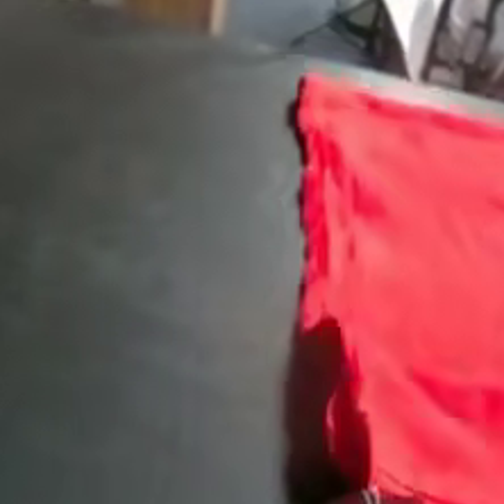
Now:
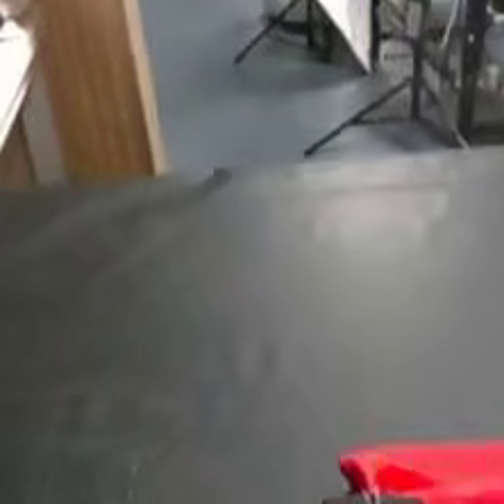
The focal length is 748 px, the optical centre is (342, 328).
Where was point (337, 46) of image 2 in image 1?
[392, 56]
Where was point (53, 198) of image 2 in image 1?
[116, 18]
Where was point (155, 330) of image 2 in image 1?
[197, 136]
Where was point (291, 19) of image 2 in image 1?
[356, 20]
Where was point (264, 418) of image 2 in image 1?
[282, 222]
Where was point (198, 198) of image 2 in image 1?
[259, 63]
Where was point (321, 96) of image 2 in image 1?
hidden
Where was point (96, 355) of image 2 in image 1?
[139, 136]
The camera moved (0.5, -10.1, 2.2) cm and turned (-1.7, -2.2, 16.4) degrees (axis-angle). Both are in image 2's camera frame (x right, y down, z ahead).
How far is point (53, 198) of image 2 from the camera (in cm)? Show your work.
In image 1: (116, 18)
Lens distortion: small
Without the rotation = (116, 18) rotated by (1.7, 2.2, -16.4) degrees = (63, 69)
Parallax in y = 69 − 198 = -129 px
Pixels from centre = 69 − 328 = -259 px
Depth = (focal length × move down − pixels from centre × move ahead) ÷ parallax = (748 × (-10.1) − (-259) × 2.2) ÷ (-129) = (-7554.8 − (-569.8)) ÷ (-129) = -6985 ÷ (-129) = 54.1 cm
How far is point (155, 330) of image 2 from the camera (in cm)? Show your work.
In image 1: (197, 136)
Lens distortion: small
Without the rotation = (197, 136) rotated by (1.7, 2.2, -16.4) degrees = (174, 159)
Parallax in y = 159 − 330 = -171 px
Pixels from centre = 159 − 328 = -169 px
Depth = (focal length × move down − pixels from centre × move ahead) ÷ parallax = (748 × (-10.1) − (-169) × 2.2) ÷ (-171) = (-7554.8 − (-371.8)) ÷ (-171) = -7183 ÷ (-171) = 42.0 cm
